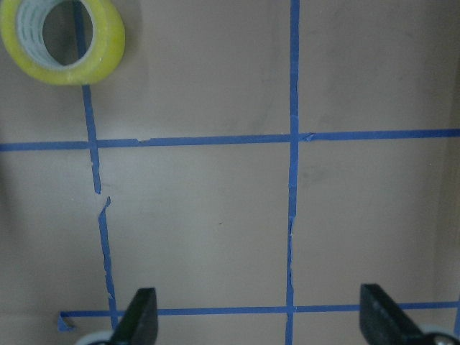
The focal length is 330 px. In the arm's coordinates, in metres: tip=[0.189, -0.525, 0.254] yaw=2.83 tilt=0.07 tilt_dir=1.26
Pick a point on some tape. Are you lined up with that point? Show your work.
Tape: pixel (23, 17)
Going straight down, the gripper lands at: (242, 183)
Offset right in the picture ≈ -0.225 m
Offset up in the picture ≈ 0.192 m
Picture right, in the arm's axes = (cos(yaw), sin(yaw)) = (cos(2.83), sin(2.83)) = (-0.952, 0.307)
Picture up, in the arm's axes = (-sin(yaw), cos(yaw)) = (-0.307, -0.952)
Move = offset right × picture right + offset up × picture up = -0.225 × (-0.952, 0.307) + 0.192 × (-0.307, -0.952) = (0.155, -0.252) m
Goal = tip + move = (0.189, -0.525) + (0.155, -0.252) = (0.344, -0.777) m
Distance to move = √(0.155² + (-0.252)²) = 0.296 m
Lined up (within 0.02 m)? 0.296 ≥ 0.02, so no
